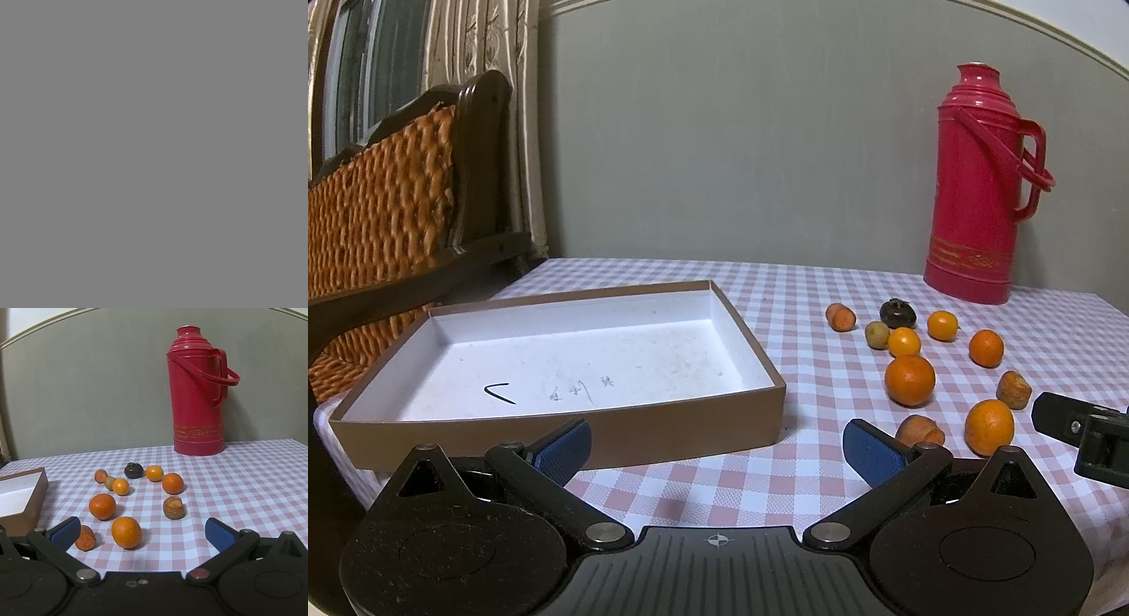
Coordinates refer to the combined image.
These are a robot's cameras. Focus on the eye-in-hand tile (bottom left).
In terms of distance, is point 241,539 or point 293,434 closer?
point 241,539

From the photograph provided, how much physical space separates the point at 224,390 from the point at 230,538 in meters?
0.428

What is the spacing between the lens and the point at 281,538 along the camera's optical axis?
7.2 cm

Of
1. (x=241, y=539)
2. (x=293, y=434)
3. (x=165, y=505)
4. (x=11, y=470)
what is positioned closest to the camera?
(x=241, y=539)

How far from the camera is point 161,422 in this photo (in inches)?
25.06

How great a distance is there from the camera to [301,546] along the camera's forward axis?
0.209ft

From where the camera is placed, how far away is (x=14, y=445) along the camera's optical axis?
27.48 inches

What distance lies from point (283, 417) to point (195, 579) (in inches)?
29.44

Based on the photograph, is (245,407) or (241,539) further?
(245,407)

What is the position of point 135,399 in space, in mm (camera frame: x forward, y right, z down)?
(617, -60, -206)

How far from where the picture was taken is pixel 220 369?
1.368 feet

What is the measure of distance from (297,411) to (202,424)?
45.6 cm

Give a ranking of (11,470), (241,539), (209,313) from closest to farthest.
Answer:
(241,539) < (209,313) < (11,470)

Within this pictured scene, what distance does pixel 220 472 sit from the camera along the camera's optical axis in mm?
404

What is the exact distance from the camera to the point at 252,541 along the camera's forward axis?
7.6cm

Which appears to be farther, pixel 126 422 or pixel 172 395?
pixel 126 422

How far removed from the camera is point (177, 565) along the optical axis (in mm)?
187

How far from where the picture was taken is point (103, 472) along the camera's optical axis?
40.4 cm

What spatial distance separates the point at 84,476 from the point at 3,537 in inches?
15.62

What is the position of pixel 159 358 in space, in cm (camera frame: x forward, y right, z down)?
(56.5, 2.3, -33.7)

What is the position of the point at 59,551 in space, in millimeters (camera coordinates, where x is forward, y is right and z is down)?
(64, -37, 35)

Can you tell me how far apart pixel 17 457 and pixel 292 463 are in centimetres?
101.9

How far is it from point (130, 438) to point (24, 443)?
1.545 feet
